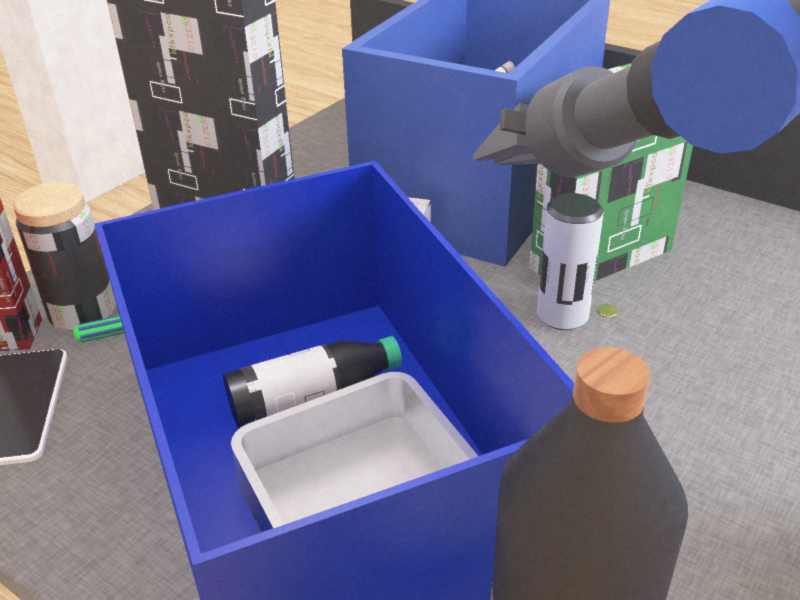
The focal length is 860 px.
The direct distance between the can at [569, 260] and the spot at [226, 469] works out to 369 millimeters.
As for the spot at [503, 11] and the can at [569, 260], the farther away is the spot at [503, 11].
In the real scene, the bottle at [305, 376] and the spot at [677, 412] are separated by 336 millimeters, point to point.
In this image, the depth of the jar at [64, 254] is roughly 833 millimeters.
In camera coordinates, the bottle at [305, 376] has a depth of 760 millimeters.
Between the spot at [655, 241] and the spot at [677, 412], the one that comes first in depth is the spot at [677, 412].
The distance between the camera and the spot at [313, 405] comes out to 721 millimeters.
